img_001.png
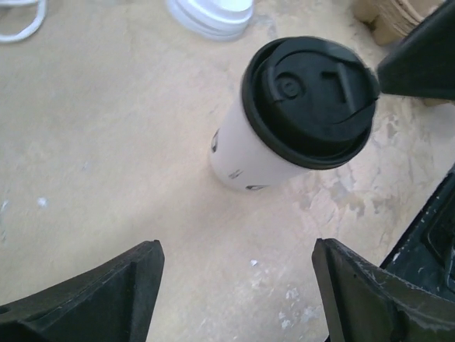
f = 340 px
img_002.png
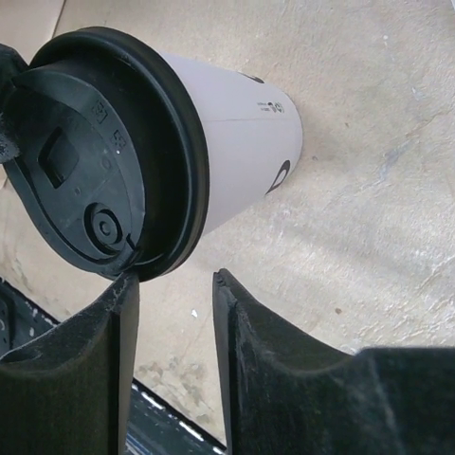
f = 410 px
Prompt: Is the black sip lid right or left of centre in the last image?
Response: Left.

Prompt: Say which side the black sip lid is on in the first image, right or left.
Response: Right.

